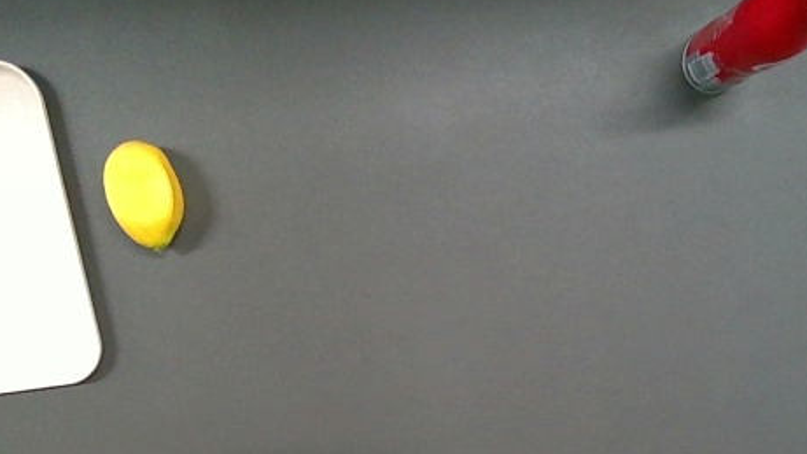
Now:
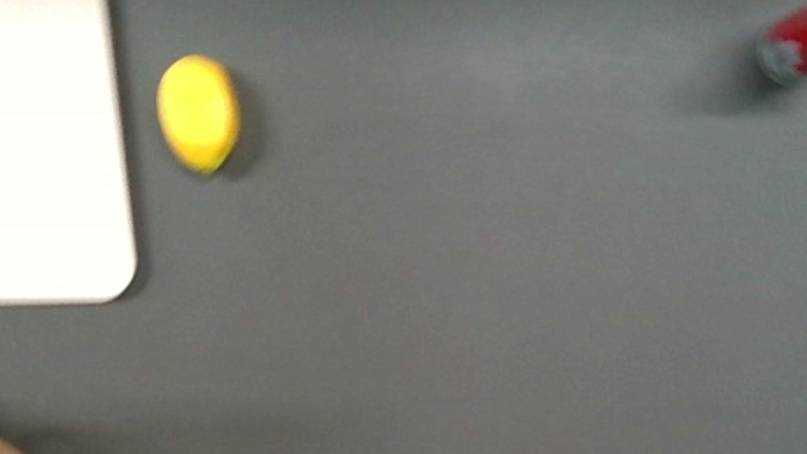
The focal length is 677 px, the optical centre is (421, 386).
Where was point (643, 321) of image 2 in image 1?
[606, 340]
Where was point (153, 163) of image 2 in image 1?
[107, 246]
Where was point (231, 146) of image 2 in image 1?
[179, 221]
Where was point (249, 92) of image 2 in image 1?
[191, 167]
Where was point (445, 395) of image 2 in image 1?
[420, 436]
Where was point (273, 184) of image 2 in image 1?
[225, 252]
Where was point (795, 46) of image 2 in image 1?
[711, 57]
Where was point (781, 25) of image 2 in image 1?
[696, 38]
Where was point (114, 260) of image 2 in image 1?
[81, 342]
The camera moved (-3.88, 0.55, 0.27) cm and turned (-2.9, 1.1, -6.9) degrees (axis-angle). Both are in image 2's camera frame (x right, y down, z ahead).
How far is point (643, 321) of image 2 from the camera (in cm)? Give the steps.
Match in image 1: (606, 340)
Lens distortion: small
Corrected for the turn = (606, 340) rotated by (2.9, -1.1, 6.9) degrees = (599, 328)
Parallax in x = 599 − 643 = -44 px
Pixels from centre = 599 − 421 = 178 px
Depth = (focal length × move right − pixels from centre × move ahead) / parallax = (677 × (-3.88) − 178 × 0.27) / (-44) = (-2626.76 − 48.06) / (-44) = -2674.82 / (-44) = 60.8 cm
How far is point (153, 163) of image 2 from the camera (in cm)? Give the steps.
Match in image 1: (107, 246)
Lens distortion: small
Corrected for the turn = (107, 246) rotated by (2.9, -1.1, 6.9) degrees = (108, 170)
Parallax in x = 108 − 153 = -45 px
Pixels from centre = 108 − 421 = -313 px
Depth = (focal length × move right − pixels from centre × move ahead) / parallax = (677 × (-3.88) − (-313) × 0.27) / (-45) = (-2626.76 − (-84.51)) / (-45) = -2542.25 / (-45) = 56.5 cm
